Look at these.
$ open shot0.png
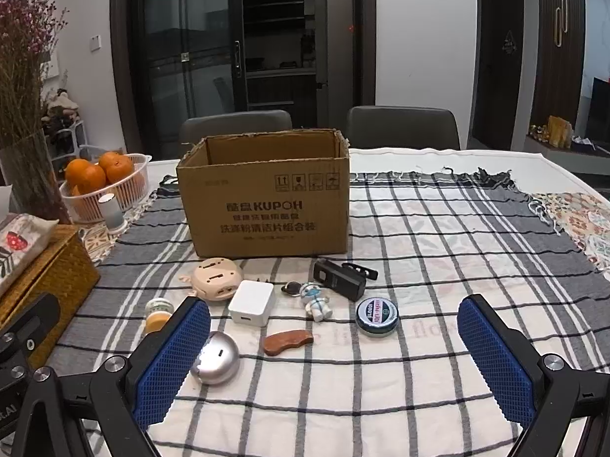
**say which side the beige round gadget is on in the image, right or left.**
left

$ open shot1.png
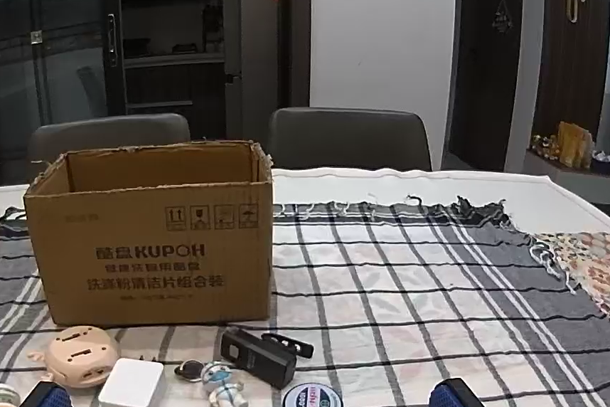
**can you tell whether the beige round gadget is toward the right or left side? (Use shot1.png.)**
left

